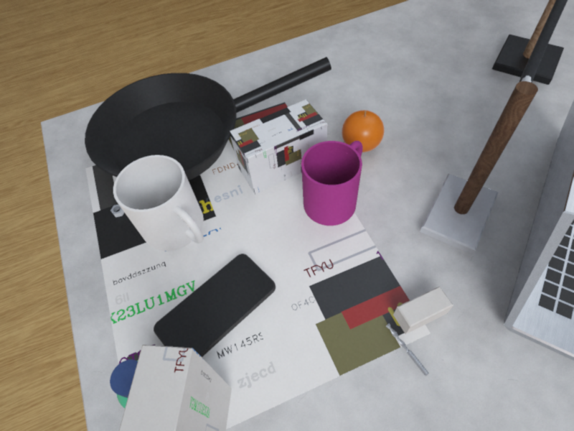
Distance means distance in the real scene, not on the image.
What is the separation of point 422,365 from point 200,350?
0.827 ft

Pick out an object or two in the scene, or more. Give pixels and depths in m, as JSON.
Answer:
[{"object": "box", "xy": [277, 144], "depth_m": 0.533}, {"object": "block", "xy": [422, 309], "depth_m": 0.448}, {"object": "phone", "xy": [216, 307], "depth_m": 0.488}, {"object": "pan", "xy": [176, 118], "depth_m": 0.685}]

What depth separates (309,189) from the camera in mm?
504

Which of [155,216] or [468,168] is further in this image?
[468,168]

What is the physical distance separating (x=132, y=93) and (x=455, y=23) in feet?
2.108

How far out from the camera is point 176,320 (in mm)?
482

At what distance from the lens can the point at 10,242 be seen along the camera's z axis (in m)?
1.446

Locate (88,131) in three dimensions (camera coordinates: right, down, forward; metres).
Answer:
(-0.313, -0.132, 0.624)

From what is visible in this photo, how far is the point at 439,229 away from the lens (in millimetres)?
521

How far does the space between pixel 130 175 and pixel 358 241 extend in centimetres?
31.3

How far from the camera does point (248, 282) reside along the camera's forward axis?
503mm

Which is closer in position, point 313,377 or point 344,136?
point 313,377

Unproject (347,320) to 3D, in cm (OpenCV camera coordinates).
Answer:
(7.3, 12.6, 47.8)

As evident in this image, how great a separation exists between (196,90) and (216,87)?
1.75 inches

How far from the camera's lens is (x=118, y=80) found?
1.928 m

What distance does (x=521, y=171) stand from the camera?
0.584 m

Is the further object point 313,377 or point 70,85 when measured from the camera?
point 70,85

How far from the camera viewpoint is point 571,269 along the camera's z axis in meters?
0.482
